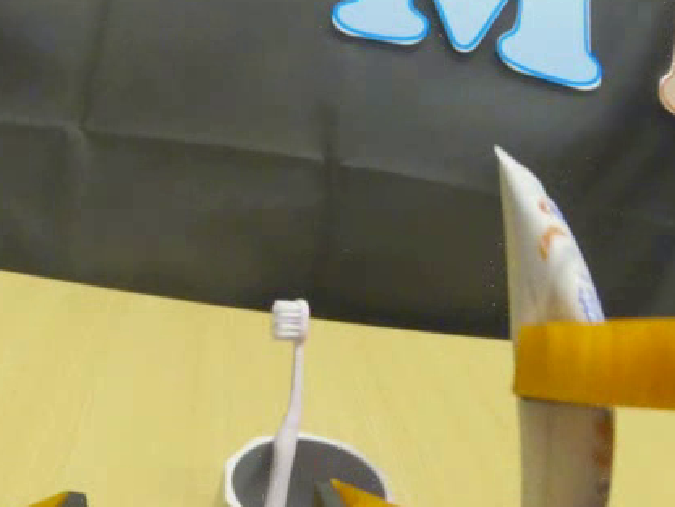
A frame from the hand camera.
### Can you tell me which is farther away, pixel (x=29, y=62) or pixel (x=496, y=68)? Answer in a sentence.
Pixel (x=496, y=68) is further away.

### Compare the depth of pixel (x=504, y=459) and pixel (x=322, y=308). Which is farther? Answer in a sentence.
The farther one is pixel (x=322, y=308).

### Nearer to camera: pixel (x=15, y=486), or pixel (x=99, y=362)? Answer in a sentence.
That's pixel (x=15, y=486).

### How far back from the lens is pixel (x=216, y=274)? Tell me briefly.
Estimated at 64.6 centimetres.

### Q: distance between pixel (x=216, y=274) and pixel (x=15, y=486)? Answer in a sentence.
That's roughly 43.5 centimetres.

